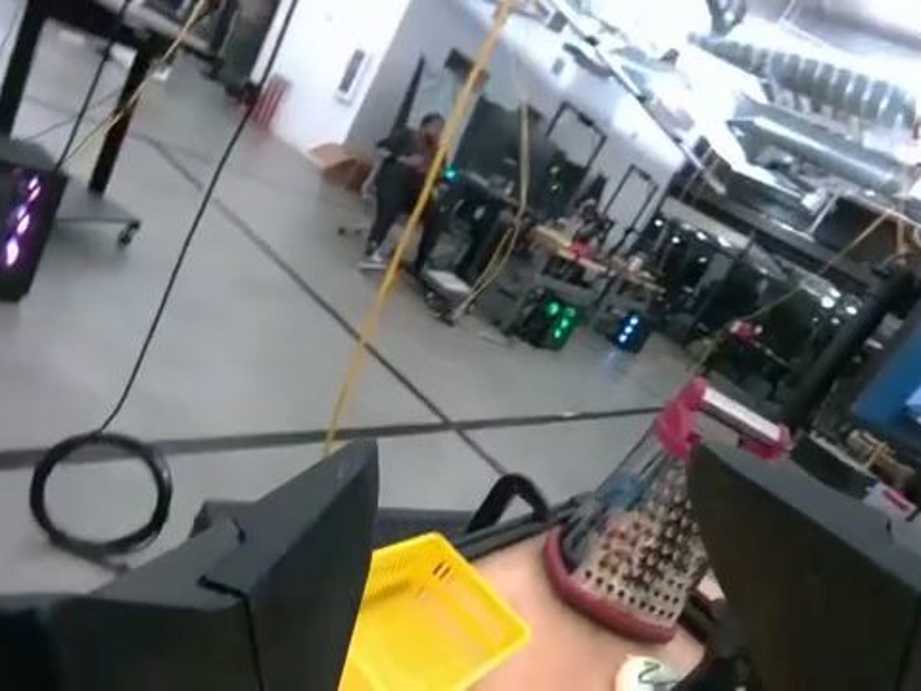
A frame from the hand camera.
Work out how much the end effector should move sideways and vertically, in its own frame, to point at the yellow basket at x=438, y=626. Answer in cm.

It's 4.0 cm to the left and 31.4 cm down.

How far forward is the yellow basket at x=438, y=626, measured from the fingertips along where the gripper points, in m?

Approximately 0.288 m.

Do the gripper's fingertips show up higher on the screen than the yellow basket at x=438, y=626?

Yes.

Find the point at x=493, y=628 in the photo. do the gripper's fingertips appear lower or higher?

The gripper's fingertips are higher in the photo.

